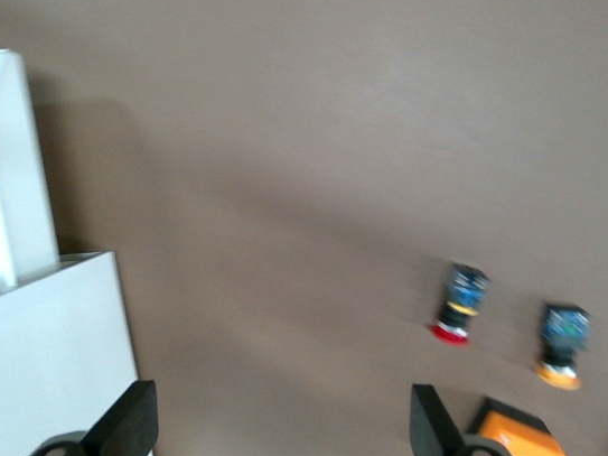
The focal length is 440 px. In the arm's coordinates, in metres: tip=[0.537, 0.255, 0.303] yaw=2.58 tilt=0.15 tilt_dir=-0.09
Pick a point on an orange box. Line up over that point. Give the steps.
Orange box: at (521, 438)
Where the gripper would land: (341, 239)
Gap right in the image: about 0.183 m
Gap up in the image: about -0.190 m
Image right, in the arm's axes = (cos(yaw), sin(yaw)) = (cos(2.58), sin(2.58)) = (-0.846, 0.533)
Image up, in the arm's axes = (-sin(yaw), cos(yaw)) = (-0.533, -0.846)
Move = gap right * image right + gap up * image up = 0.183 * (-0.846, 0.533) + (-0.190) * (-0.533, -0.846) = (-0.054, 0.258) m
New position = tip + move = (0.537, 0.255) + (-0.054, 0.258) = (0.483, 0.513) m
Distance to move = sqrt((-0.054)^2 + 0.258^2) = 0.264 m
Lined up before moving (within 0.02 m)? 0.264 >= 0.02, so no
